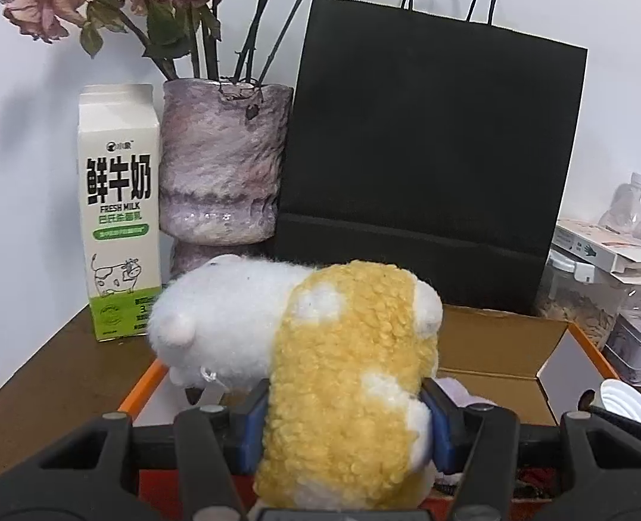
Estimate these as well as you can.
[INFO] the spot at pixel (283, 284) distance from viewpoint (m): 0.157
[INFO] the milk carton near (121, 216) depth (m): 0.362
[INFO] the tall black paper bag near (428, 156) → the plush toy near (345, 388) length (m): 0.295
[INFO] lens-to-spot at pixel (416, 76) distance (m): 0.352
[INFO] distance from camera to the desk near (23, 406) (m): 0.284
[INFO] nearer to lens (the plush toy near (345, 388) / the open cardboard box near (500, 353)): plush toy
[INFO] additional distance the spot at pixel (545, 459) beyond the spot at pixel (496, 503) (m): 0.030
